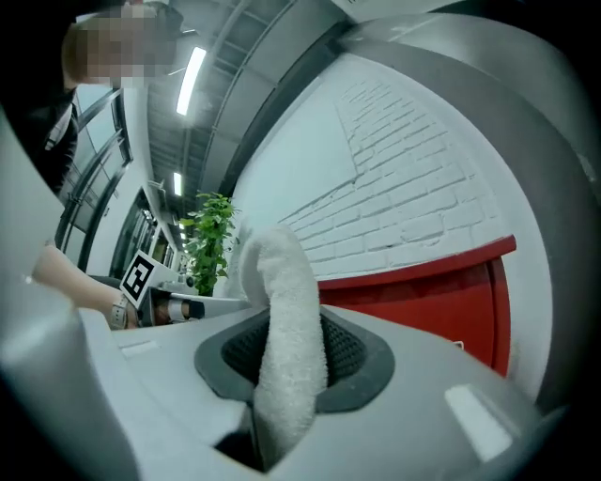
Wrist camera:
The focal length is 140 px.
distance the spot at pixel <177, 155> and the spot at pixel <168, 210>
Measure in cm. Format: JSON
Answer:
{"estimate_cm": 352.1}
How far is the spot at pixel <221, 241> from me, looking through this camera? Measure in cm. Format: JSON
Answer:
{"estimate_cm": 143.5}
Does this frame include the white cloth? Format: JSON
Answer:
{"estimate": true}
